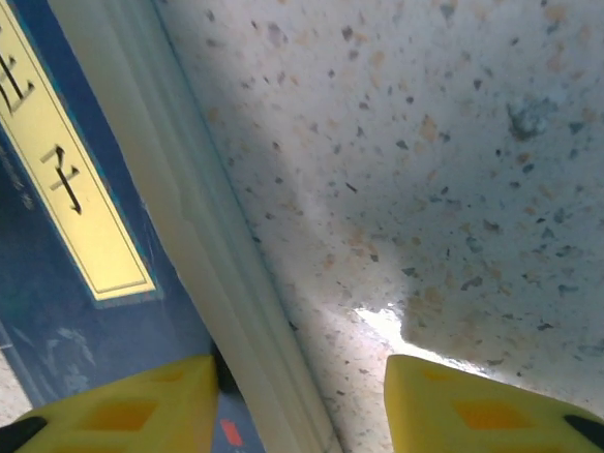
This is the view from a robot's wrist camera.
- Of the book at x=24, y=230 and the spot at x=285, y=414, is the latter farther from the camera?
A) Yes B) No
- B)
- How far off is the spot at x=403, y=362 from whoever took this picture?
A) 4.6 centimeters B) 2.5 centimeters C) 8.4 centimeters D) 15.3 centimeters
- C)
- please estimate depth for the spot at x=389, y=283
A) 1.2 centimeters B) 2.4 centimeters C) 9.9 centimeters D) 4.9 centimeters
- C)
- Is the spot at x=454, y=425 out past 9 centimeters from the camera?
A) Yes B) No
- B)
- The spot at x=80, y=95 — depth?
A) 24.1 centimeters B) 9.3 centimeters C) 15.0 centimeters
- B)
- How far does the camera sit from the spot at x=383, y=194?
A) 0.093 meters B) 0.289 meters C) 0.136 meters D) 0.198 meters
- A)
